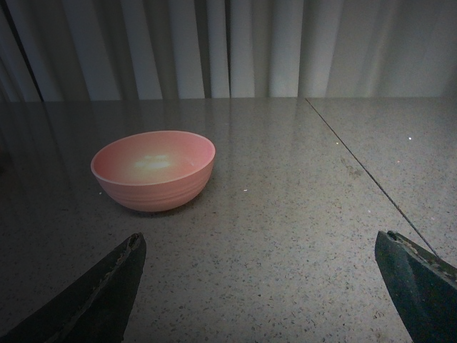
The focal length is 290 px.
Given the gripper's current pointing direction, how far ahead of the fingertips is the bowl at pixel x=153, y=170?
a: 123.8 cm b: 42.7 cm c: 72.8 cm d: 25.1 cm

d

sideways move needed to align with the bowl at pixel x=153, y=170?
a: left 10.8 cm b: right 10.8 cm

a

